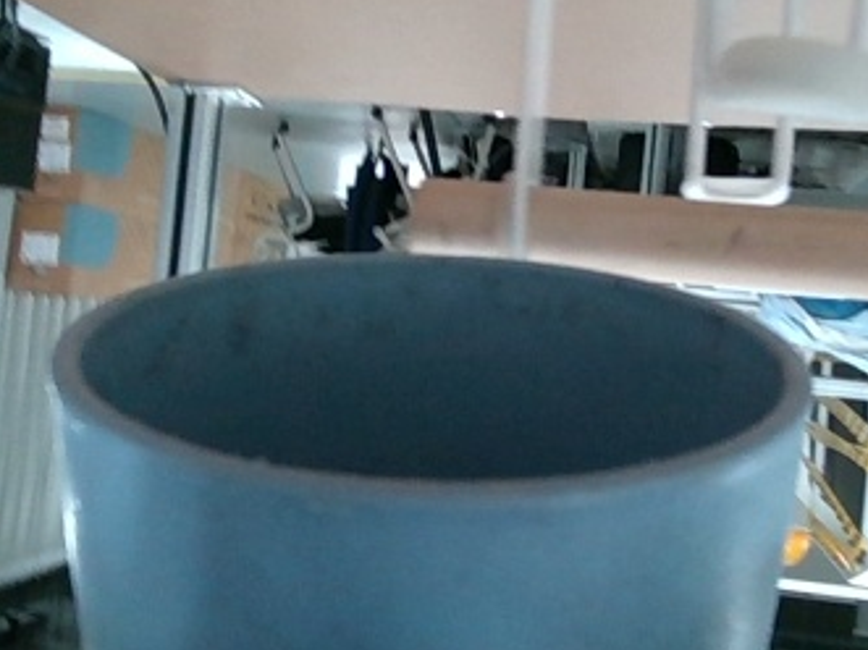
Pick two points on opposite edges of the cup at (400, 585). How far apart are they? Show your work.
Actual span ~ 6.7 cm
Opposite edges: (74, 585), (774, 585)
Span in pixels = 774 - 74 = 700 px
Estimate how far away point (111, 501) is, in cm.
8.6
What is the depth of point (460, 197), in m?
0.161
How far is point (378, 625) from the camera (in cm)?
8.0
